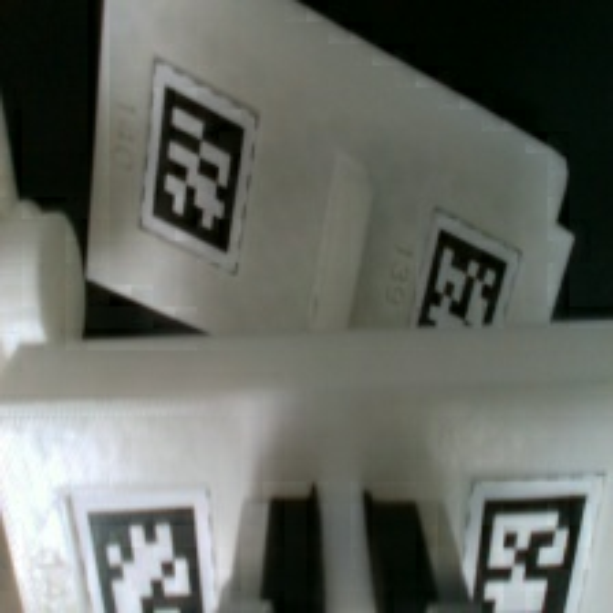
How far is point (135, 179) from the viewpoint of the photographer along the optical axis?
111mm

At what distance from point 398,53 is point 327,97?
2.5cm

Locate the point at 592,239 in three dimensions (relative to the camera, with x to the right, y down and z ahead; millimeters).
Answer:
(86, -11, 133)

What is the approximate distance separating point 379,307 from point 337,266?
2.4cm

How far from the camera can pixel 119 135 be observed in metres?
0.109

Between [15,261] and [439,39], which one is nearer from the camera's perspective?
[15,261]

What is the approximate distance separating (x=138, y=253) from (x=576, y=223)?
0.418ft

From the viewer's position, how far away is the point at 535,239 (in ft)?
0.388

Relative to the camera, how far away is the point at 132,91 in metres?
0.107

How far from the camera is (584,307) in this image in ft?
0.452

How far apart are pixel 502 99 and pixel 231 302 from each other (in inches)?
3.28

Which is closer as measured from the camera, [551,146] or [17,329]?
[17,329]

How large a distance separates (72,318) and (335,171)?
0.067 m

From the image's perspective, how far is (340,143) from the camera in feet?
0.365

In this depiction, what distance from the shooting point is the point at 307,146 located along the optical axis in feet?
0.365

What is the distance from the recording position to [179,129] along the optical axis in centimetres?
10.9

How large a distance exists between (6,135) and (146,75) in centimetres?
4.6

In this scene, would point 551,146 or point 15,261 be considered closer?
point 15,261

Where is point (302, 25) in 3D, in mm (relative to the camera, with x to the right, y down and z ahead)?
(-2, -38, 106)

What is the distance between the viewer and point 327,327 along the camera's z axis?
0.104 m

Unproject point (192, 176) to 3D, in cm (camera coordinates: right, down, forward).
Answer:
(-3.0, -1.8, 11.2)
